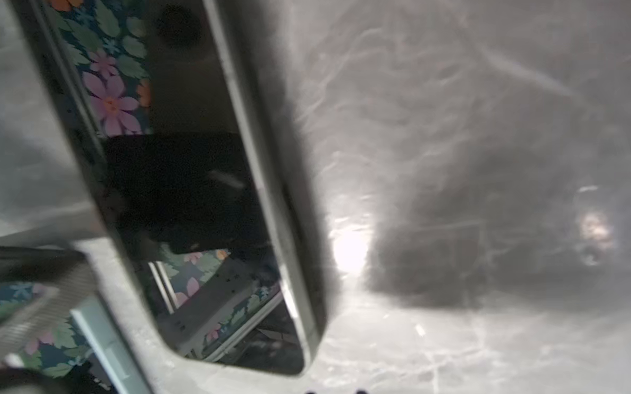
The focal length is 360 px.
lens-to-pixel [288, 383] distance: 14.4 centimetres
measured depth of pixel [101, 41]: 11.3 centimetres
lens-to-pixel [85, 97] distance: 12.1 centimetres
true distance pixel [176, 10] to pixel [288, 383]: 13.0 centimetres
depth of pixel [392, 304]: 11.3 centimetres
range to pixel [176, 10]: 10.1 centimetres
